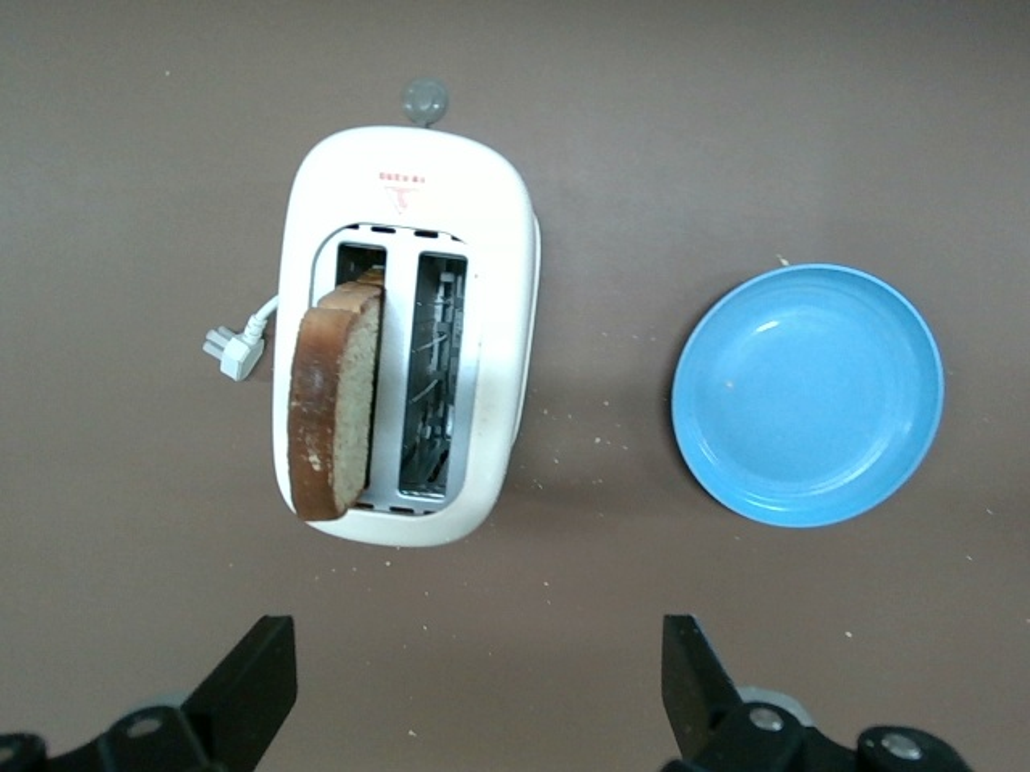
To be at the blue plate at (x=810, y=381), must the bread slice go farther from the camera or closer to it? Farther
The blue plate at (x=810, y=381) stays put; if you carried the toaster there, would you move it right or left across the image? Right
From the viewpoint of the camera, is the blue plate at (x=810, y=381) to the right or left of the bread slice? Right
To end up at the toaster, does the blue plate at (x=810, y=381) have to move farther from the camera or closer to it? Closer
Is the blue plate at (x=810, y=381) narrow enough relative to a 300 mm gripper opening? Yes
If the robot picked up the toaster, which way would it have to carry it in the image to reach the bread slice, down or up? Down
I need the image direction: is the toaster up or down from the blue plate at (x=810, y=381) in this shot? Up
